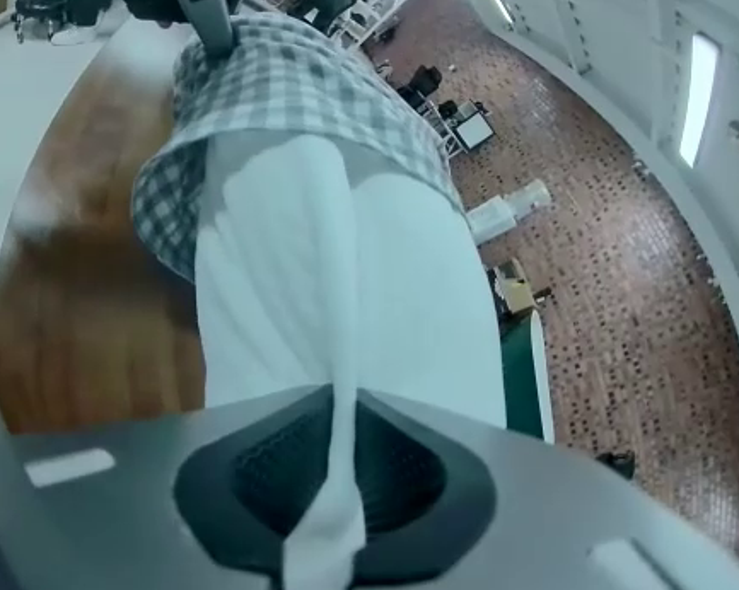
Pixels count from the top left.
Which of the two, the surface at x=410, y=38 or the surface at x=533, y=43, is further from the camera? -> surface at x=410, y=38
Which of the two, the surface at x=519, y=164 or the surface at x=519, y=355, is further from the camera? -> surface at x=519, y=164
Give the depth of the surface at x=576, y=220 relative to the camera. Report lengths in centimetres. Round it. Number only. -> 222
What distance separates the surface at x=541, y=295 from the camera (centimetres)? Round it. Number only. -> 232
